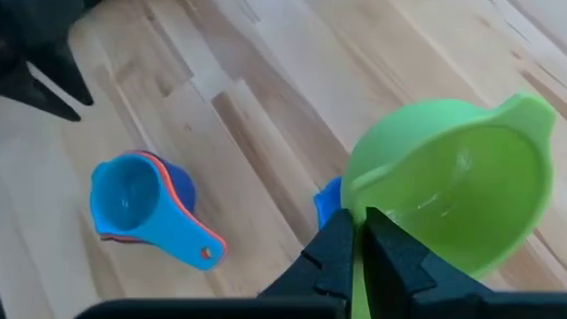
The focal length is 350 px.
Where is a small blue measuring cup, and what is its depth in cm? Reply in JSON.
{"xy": [144, 191], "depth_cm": 33.2}
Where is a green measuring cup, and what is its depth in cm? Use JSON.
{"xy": [448, 168], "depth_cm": 13.6}
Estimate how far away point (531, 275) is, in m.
0.299
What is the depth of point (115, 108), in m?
0.418
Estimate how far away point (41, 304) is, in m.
0.377
